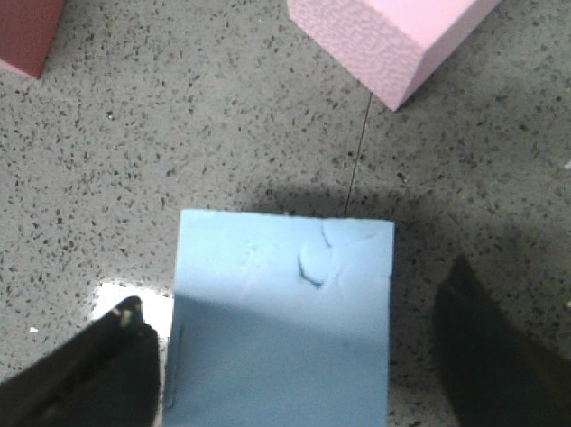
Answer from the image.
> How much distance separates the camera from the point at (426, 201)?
About 17.7 cm from the camera.
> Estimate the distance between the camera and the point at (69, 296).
Somewhere near 18.9 cm.
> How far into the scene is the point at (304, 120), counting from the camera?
Estimated at 18.5 cm.
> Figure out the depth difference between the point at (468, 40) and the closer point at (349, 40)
Just about 2.4 cm.
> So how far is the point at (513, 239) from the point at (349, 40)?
~9.8 cm
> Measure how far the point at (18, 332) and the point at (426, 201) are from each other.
Around 17.8 cm, point to point.
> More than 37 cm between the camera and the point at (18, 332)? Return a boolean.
false
